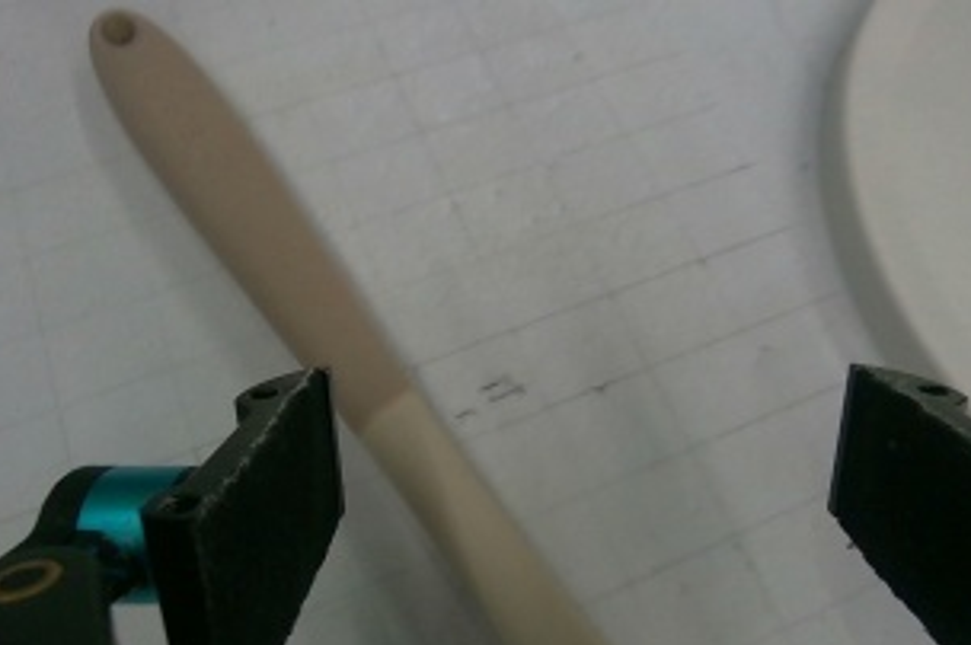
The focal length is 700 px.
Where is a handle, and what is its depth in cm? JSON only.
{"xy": [317, 288], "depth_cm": 15.2}
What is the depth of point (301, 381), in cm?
9.0
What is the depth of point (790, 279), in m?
0.162
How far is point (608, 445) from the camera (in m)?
0.146
